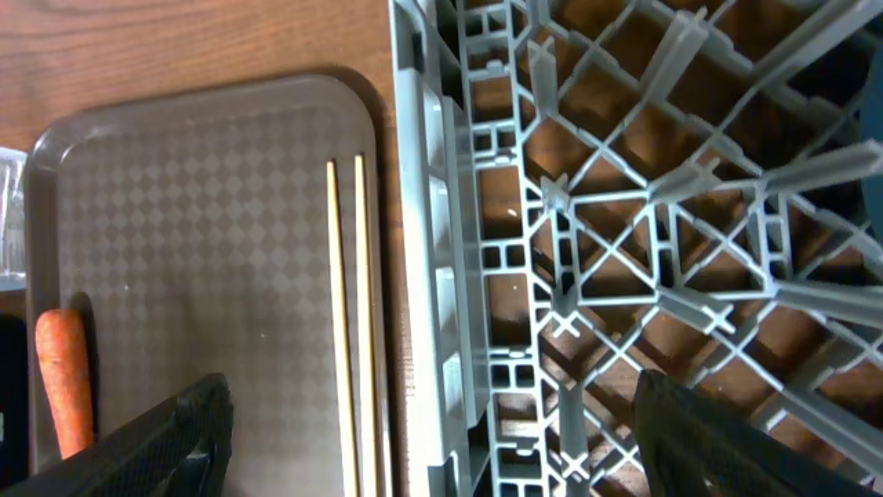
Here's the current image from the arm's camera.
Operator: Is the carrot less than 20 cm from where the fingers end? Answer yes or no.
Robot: No.
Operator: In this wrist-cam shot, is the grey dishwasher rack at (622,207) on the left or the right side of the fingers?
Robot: right
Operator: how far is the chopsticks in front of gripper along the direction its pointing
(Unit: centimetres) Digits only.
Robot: 16.6
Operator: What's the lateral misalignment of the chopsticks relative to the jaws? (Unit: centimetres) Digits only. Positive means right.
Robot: -4.6
